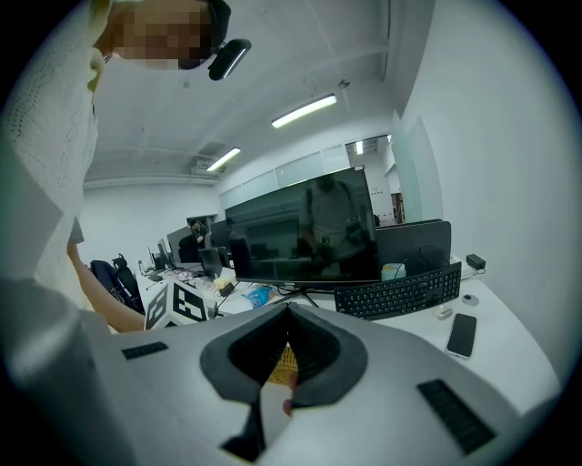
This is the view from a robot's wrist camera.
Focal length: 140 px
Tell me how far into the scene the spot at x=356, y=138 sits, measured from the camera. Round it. 2.18 metres
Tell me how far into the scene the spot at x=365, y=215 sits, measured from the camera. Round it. 0.37 metres
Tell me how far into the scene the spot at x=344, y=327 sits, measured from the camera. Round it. 0.06 metres
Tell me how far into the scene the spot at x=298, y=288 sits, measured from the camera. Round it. 0.64 metres
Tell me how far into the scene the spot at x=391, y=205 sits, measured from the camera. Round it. 2.40 metres
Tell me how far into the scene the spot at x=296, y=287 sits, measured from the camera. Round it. 0.65 metres
